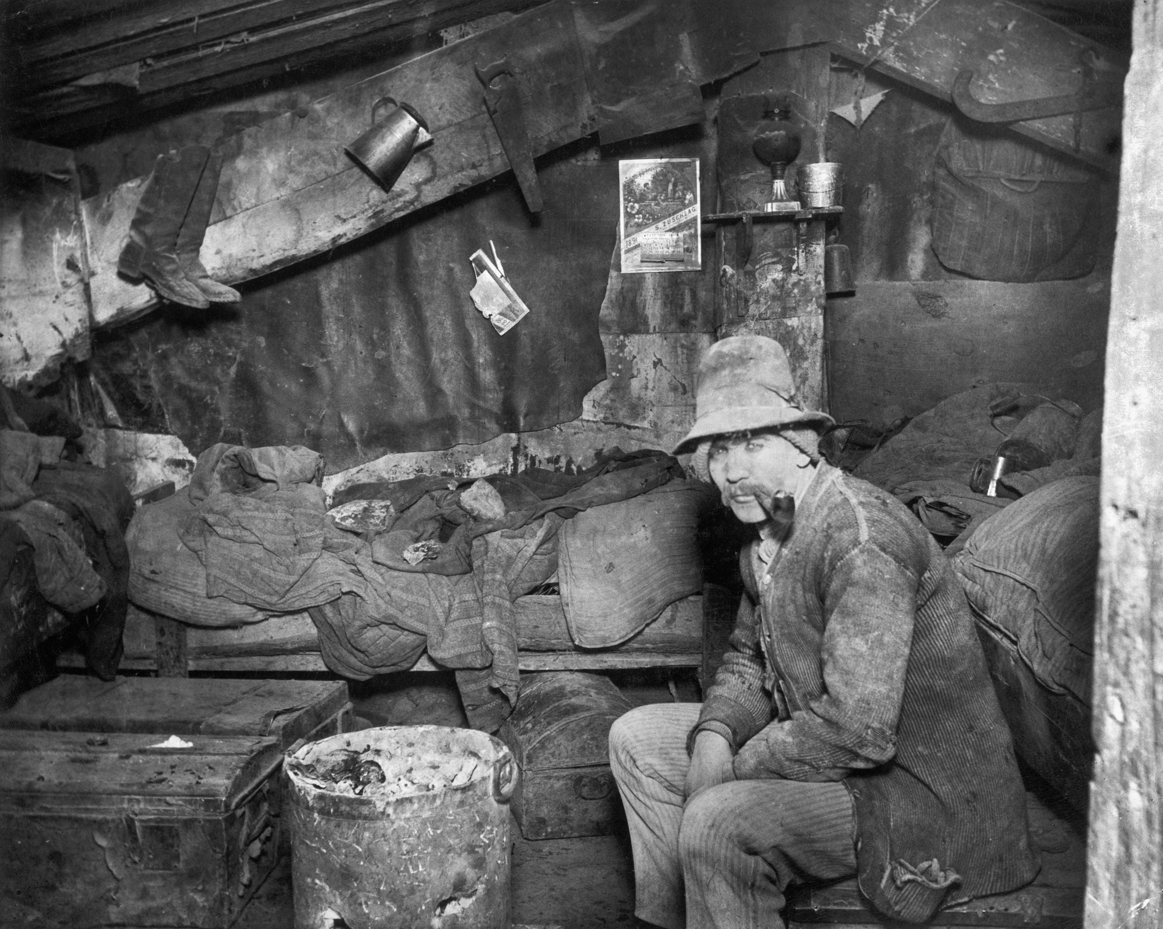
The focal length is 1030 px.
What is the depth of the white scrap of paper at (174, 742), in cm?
353.1
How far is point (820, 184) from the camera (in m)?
5.246
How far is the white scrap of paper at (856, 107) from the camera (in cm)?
554.7
